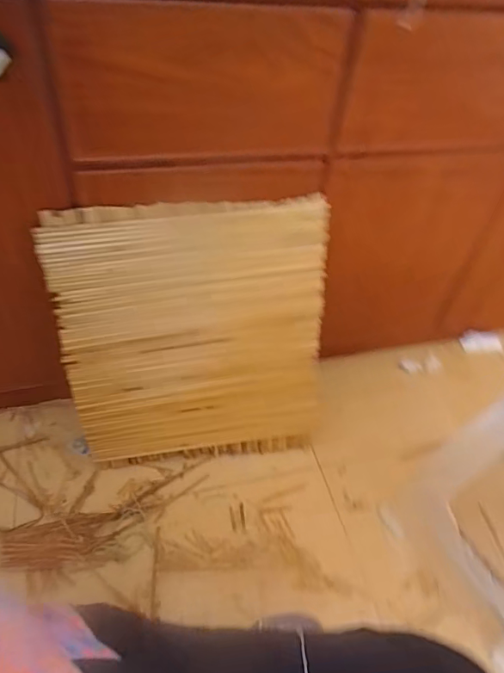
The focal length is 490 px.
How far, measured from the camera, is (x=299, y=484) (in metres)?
0.951

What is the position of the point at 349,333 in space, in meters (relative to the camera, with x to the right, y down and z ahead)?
(0.211, -0.006, 1.054)

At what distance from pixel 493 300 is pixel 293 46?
72.3cm

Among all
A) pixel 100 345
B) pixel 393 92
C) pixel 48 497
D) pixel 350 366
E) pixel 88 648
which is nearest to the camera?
pixel 88 648

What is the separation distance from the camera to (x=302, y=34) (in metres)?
0.606

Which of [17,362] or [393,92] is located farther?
[17,362]

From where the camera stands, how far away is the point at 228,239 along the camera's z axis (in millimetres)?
771

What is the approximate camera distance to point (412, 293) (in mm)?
972

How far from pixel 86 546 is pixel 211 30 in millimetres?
795

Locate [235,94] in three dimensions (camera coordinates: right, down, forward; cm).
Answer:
(-2.2, -31.7, 63.8)

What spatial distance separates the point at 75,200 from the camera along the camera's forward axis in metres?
0.678

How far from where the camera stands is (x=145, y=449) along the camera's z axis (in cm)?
91.4

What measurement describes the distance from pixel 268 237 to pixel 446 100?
33.3 centimetres

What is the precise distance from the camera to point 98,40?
52.8 centimetres

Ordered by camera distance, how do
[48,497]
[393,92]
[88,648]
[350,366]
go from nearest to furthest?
[88,648] < [393,92] < [48,497] < [350,366]

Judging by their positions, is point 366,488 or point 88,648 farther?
point 366,488

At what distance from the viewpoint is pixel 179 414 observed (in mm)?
898

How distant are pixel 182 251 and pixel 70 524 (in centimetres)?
51.4

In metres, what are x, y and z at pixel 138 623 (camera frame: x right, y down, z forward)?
(-0.113, 0.286, 0.487)

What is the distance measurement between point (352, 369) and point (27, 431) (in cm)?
70.8

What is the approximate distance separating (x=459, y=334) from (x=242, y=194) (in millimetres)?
730

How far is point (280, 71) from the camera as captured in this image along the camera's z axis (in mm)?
635

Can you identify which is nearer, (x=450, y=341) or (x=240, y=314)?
(x=240, y=314)
